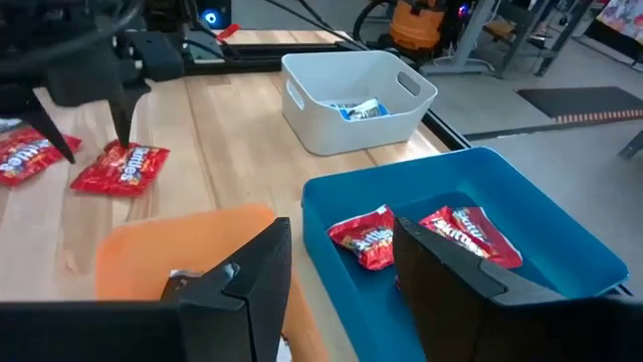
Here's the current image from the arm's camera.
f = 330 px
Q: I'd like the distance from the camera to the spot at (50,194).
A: About 32.3 cm
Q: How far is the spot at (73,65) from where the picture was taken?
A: About 23.0 cm
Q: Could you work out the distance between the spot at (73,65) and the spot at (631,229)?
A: About 240.5 cm
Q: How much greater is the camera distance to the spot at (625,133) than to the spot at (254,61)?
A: About 199.4 cm
